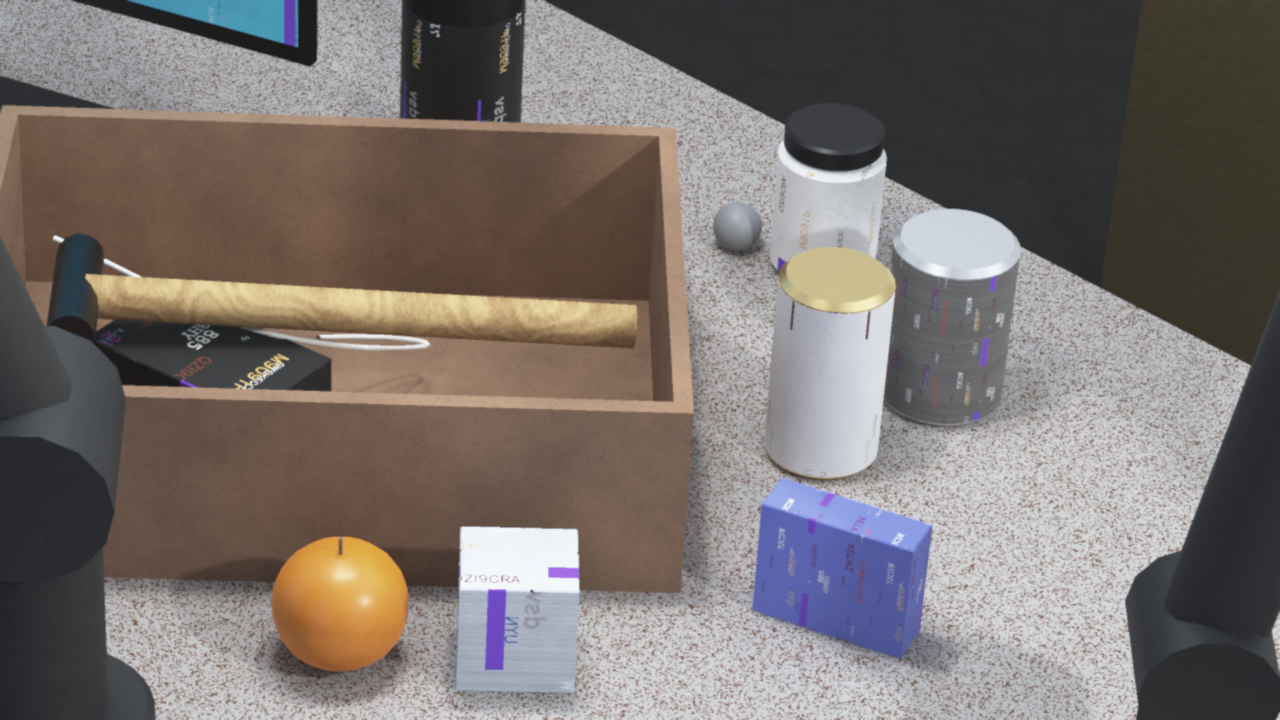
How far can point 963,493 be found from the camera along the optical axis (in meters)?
2.10

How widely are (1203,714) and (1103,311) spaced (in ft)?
1.73

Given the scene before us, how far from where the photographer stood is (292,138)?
218.0 centimetres

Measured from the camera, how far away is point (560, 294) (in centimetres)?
224.6

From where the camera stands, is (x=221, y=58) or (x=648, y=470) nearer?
(x=648, y=470)

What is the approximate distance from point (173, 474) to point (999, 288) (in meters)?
0.49

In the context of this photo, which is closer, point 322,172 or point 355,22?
point 322,172

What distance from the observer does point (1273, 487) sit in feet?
5.65

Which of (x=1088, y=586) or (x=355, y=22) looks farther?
(x=355, y=22)

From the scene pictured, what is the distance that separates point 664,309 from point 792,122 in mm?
225

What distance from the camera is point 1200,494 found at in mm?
2115

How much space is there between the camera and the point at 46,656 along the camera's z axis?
1790 mm

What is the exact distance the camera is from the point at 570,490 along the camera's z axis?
197.1cm

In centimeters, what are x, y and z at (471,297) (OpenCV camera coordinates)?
(-9.4, -3.5, 205.7)

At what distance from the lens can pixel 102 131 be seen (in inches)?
85.61

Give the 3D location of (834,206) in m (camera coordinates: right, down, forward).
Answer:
(0.119, -0.094, 2.236)

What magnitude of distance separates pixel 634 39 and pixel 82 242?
6.123 feet
